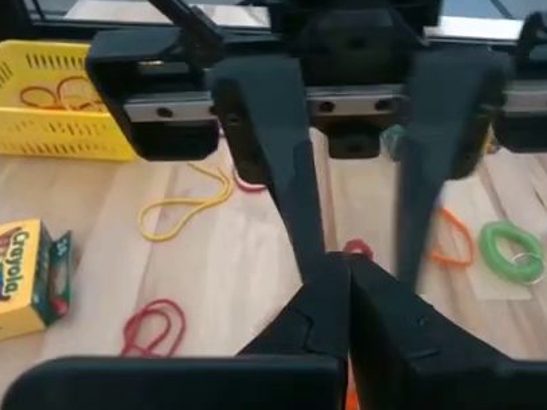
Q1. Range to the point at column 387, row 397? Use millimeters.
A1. roughly 68 mm

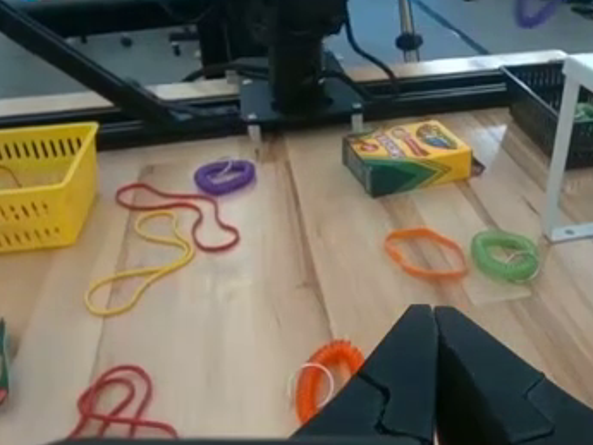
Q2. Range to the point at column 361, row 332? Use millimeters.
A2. roughly 338 mm

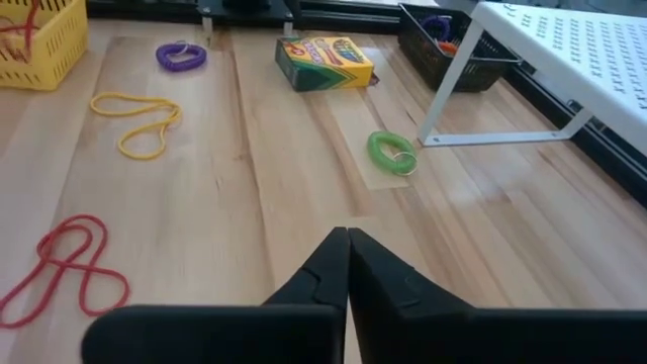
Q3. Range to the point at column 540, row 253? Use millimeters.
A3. roughly 271 mm

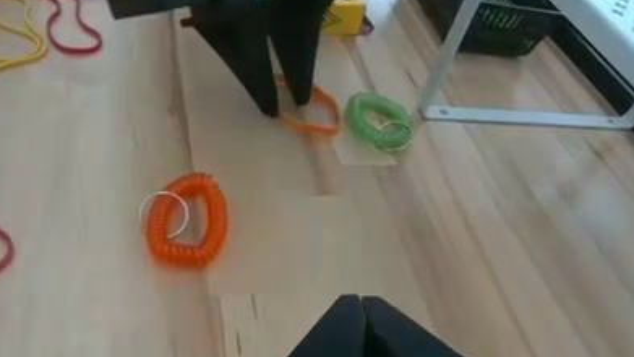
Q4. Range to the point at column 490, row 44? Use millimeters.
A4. roughly 488 mm

